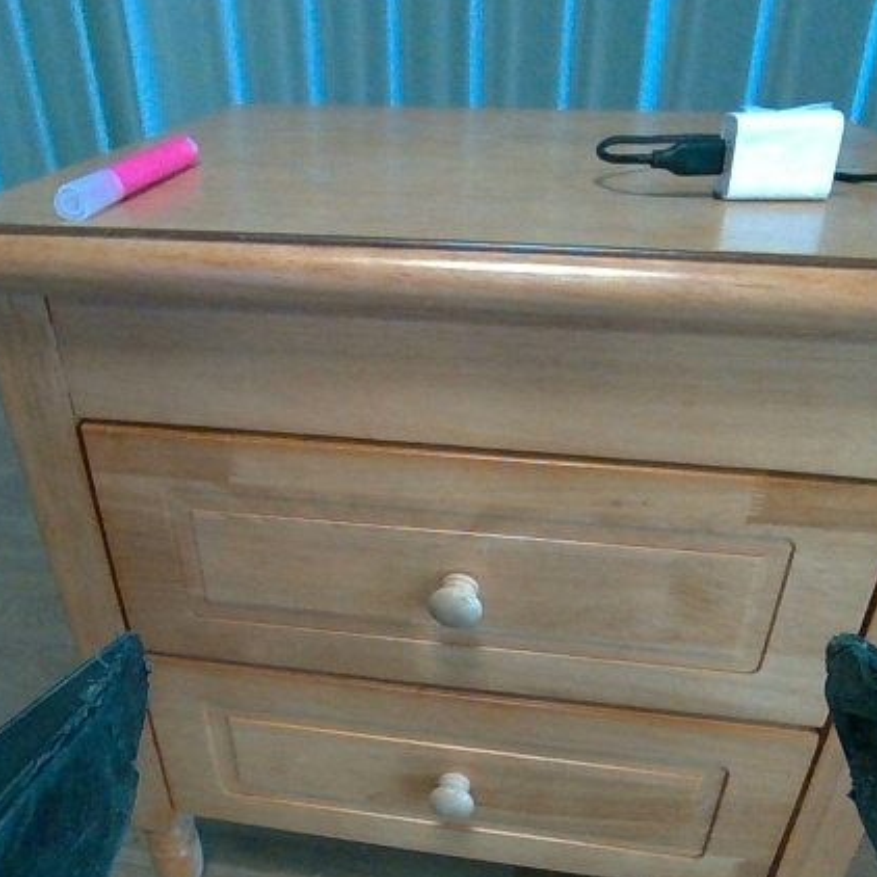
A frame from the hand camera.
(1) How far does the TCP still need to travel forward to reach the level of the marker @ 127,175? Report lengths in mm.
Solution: 320 millimetres
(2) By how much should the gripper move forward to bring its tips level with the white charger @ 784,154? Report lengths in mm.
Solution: 307 millimetres
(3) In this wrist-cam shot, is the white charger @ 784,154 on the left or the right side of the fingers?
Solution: right
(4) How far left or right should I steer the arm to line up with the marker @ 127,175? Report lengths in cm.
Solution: left 13.7 centimetres
